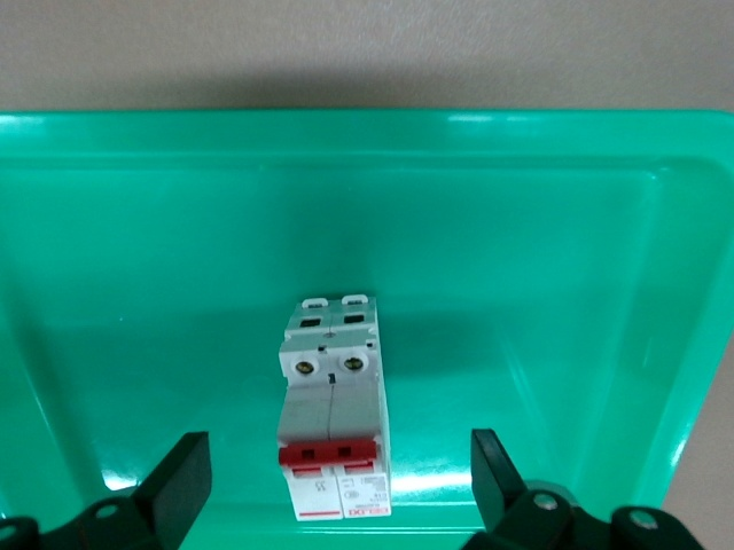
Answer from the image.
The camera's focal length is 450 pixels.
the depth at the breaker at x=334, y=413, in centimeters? 15.4 centimeters
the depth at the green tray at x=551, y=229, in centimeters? 18.4 centimeters
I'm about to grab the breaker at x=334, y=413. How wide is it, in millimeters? 37 millimeters
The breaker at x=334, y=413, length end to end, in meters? 0.086 meters
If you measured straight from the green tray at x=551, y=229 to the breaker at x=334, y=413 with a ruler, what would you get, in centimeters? 11.4 centimeters
